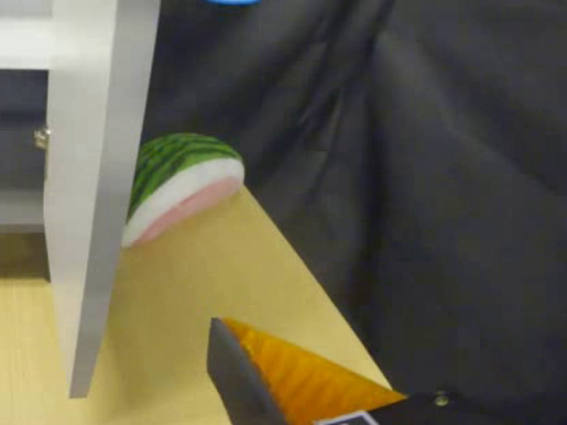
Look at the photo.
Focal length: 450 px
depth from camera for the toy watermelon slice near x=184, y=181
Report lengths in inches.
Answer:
24.5 in
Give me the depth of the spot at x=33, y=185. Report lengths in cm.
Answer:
51.2 cm
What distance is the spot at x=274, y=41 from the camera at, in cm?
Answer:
79.1 cm
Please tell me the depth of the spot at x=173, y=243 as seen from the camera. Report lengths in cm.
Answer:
75.1 cm
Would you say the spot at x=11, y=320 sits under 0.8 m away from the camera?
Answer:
yep
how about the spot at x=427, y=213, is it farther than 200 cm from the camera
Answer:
nope
